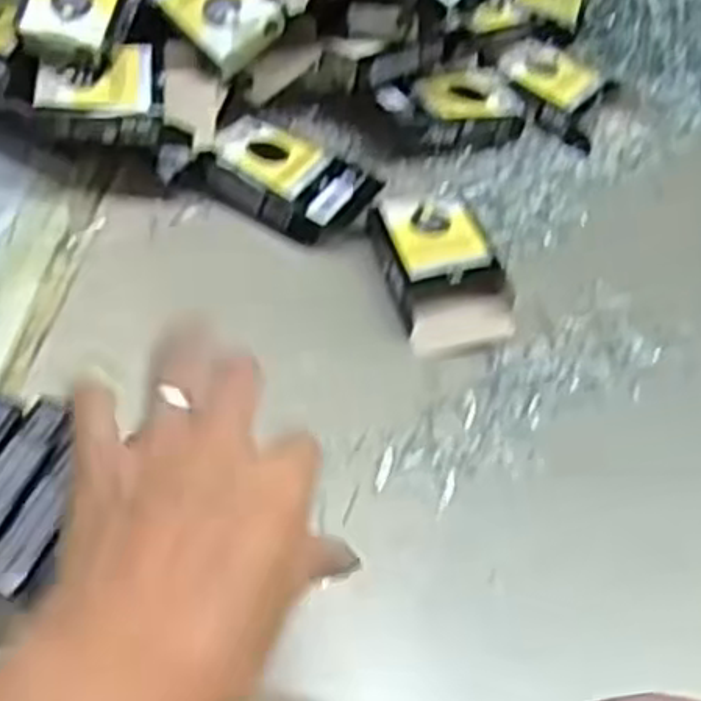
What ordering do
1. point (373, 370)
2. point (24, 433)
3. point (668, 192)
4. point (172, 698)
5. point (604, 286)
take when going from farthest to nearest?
point (668, 192), point (604, 286), point (373, 370), point (24, 433), point (172, 698)

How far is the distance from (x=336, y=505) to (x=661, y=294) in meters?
0.24

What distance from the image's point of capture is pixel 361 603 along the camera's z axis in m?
0.43

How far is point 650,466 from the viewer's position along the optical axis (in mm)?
501

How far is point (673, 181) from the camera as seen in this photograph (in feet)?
2.13

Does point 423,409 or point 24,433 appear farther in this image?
point 423,409

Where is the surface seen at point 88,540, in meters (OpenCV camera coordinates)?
(-0.076, 0.055, 0.283)

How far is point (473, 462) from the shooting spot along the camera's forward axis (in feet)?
1.60

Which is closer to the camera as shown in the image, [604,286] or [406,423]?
[406,423]

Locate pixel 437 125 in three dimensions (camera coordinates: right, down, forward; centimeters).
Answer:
(5.2, -13.6, 61.8)

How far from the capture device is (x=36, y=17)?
541 millimetres

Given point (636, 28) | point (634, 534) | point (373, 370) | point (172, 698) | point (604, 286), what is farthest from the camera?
point (636, 28)

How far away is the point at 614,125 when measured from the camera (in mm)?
674

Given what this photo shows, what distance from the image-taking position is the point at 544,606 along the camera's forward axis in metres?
0.44

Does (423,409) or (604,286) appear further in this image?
(604,286)

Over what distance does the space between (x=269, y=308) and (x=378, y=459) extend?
0.11 m

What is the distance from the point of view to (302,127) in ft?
2.12

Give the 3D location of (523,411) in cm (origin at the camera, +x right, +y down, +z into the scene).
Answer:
(8.6, 3.1, 51.1)

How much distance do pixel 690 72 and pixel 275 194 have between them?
0.32 meters

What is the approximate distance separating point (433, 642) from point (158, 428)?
0.585ft

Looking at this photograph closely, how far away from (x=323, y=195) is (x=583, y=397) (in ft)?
0.60

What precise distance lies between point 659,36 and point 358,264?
0.30 meters

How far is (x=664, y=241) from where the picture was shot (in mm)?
612
